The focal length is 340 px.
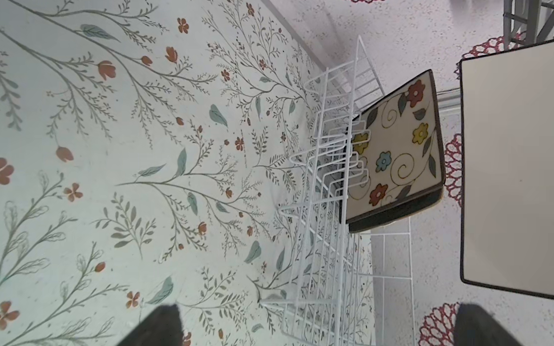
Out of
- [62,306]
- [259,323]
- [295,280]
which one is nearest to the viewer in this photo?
[62,306]

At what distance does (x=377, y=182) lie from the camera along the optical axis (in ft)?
1.805

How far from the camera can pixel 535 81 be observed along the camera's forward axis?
0.284 m

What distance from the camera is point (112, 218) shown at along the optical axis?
29.2cm

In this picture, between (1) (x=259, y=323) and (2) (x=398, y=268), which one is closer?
(1) (x=259, y=323)

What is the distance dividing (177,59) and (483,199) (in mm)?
333

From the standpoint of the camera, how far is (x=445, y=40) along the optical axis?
635 mm

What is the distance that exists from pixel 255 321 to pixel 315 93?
38.0 cm

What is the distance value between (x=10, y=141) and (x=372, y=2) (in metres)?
0.542

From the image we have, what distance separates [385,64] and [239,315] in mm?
580

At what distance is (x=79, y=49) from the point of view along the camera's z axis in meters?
0.279

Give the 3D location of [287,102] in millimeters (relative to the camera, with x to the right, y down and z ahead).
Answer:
(19, -109, 542)

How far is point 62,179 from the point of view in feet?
0.865

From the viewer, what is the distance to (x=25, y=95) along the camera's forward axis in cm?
24.7

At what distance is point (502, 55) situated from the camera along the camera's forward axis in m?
0.306

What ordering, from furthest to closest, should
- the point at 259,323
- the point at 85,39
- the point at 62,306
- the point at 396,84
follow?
the point at 396,84
the point at 259,323
the point at 85,39
the point at 62,306

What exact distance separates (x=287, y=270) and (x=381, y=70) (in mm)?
496

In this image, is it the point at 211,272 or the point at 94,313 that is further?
the point at 211,272

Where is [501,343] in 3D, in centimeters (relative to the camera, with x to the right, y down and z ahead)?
(5.3, 3.7, 7.8)

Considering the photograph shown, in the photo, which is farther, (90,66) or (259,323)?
(259,323)

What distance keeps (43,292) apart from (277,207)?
28.2 cm

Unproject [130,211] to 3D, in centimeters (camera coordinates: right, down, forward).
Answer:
(-11.9, 2.8, 30.4)

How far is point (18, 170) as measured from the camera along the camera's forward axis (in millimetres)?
242
